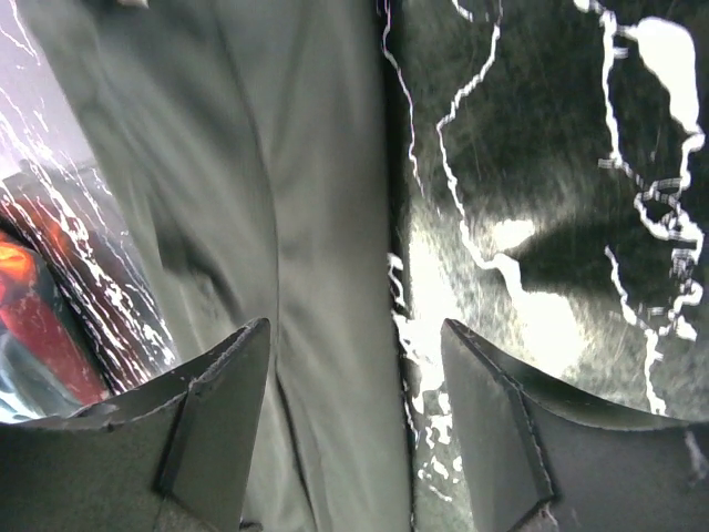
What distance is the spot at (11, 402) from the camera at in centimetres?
That's 50.1cm.
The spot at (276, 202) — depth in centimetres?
Looks like 19.7cm.
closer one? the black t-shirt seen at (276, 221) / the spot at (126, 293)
The black t-shirt seen at (276, 221) sits closer.
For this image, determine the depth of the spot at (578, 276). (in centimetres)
13.3cm.
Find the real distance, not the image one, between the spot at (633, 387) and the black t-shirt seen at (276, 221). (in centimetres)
roughly 15.5cm
